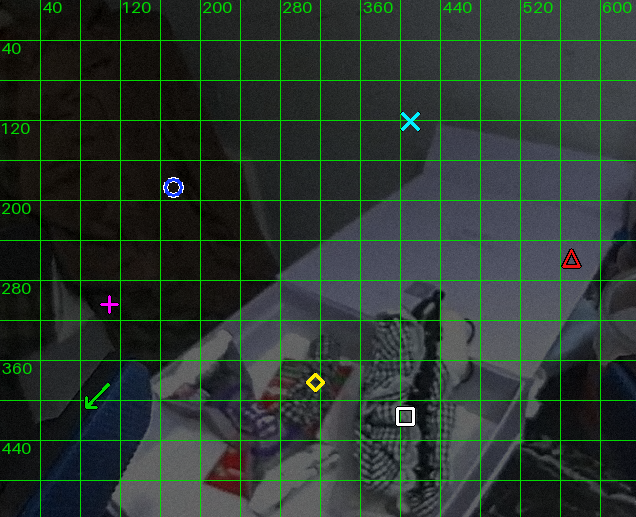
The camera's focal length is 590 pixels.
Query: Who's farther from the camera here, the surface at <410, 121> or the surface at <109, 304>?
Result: The surface at <109, 304>, I'd say.
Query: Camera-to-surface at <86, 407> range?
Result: Depth: 9.6 cm.
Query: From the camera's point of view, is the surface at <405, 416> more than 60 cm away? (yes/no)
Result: no
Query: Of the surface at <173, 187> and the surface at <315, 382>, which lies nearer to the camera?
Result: Looks like the surface at <315, 382>.
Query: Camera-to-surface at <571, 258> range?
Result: The depth is 44.8 cm.
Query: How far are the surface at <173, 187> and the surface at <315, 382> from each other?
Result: Roughly 61.2 cm in a straight line.
